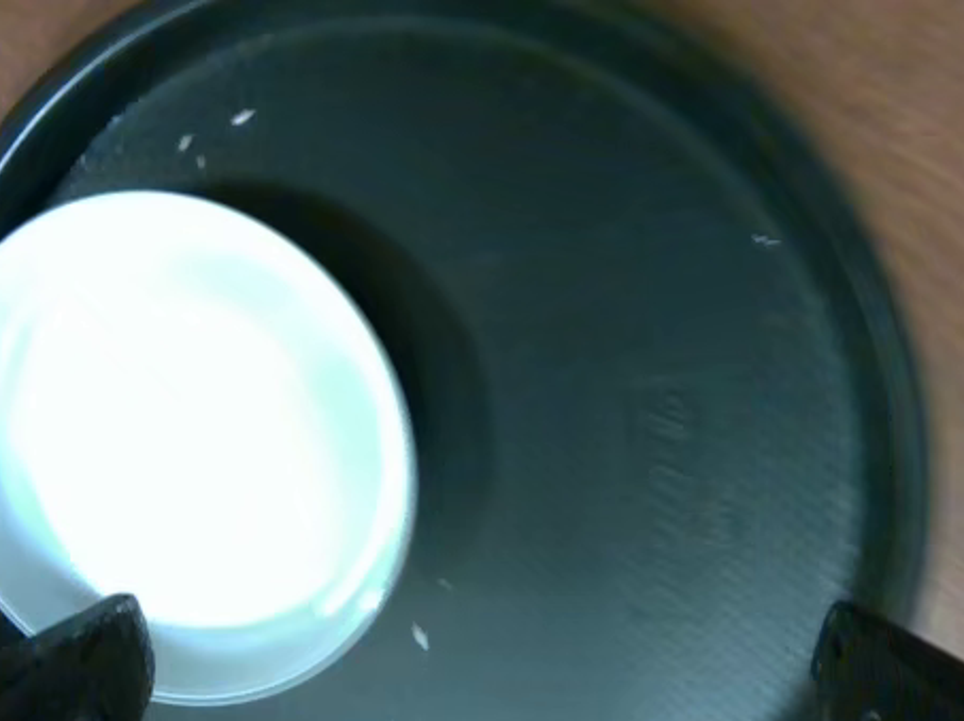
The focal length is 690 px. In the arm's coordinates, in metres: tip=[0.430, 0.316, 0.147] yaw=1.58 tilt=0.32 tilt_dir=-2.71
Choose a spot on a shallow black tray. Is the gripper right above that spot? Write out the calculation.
Shallow black tray: pixel (571, 213)
Going straight down, the gripper lands at: (533, 423)
Gap right in the image ≈ 0.012 m
Gap up in the image ≈ 0.073 m
Image right, in the arm's axes = (cos(yaw), sin(yaw)) = (cos(1.58), sin(1.58)) = (-0.009, 1.000)
Image up, in the arm's axes = (-sin(yaw), cos(yaw)) = (-1.000, -0.009)
Move = gap right × image right + gap up × image up = 0.012 × (-0.009, 1.000) + 0.073 × (-1.000, -0.009) = (-0.073, 0.011) m
Target = tip + move = (0.430, 0.316) + (-0.073, 0.011) = (0.357, 0.327) m
Distance to move = √((-0.073)² + 0.011²) = 0.074 m
Lined up (within 0.02 m)? 0.074 ≥ 0.02, so no
